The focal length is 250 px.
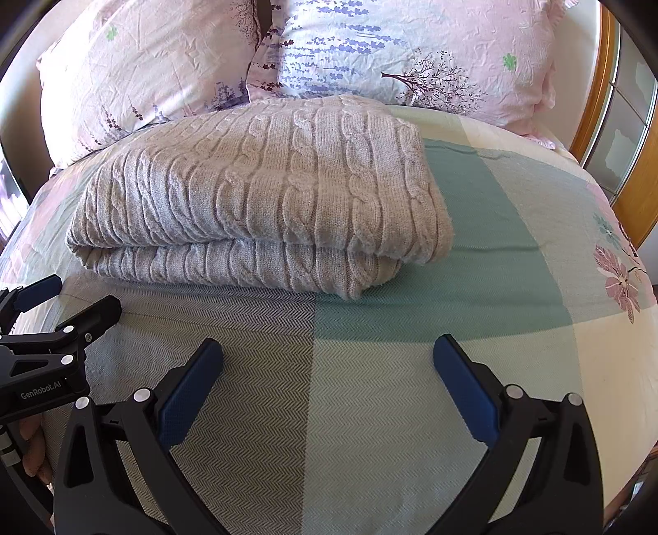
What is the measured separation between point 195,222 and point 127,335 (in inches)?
3.15

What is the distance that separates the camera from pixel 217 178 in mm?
96

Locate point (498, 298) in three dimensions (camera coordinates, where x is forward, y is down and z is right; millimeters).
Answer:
(116, 17, 94)

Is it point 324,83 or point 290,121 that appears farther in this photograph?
point 324,83

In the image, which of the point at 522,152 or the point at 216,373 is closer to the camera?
the point at 216,373

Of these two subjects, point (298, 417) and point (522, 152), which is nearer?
point (298, 417)

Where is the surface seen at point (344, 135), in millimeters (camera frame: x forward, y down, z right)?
(117, -68, 8)

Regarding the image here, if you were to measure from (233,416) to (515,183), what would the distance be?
284 mm

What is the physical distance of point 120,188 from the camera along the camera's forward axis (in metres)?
0.100

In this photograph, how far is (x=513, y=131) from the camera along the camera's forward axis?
263mm

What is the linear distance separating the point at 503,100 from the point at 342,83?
0.722 ft

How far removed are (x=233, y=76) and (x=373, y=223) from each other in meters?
0.328

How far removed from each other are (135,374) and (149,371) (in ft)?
0.033

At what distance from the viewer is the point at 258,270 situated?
0.380 ft

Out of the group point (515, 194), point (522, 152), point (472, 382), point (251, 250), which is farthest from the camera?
point (522, 152)

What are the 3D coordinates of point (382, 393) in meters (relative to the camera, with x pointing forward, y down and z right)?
(0.094, 0.052, 0.022)

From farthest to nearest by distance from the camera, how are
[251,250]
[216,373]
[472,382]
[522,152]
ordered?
[522,152]
[251,250]
[216,373]
[472,382]

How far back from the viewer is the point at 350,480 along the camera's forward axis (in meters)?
0.073

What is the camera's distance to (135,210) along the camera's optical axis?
102mm

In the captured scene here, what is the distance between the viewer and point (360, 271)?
11.1 cm

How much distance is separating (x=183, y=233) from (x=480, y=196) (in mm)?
206

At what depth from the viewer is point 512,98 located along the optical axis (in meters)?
0.212

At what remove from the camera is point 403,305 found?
0.119 m
